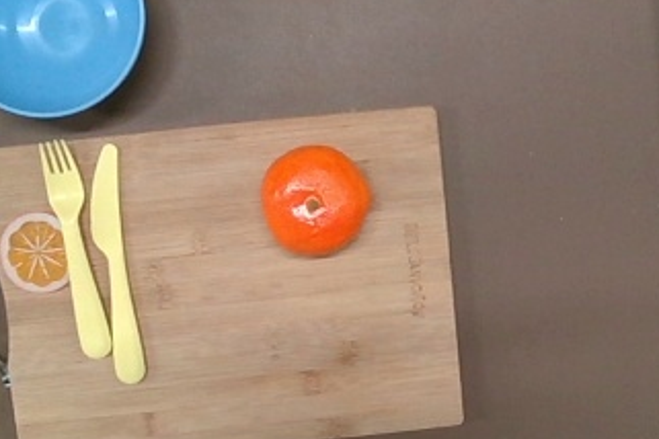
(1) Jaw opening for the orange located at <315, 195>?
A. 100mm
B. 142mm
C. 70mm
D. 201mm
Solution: C
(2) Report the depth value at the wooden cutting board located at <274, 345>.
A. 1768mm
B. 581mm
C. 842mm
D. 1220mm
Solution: B
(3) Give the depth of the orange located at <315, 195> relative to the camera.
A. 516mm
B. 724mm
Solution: A
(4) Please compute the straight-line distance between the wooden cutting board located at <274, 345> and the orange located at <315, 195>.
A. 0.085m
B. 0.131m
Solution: B
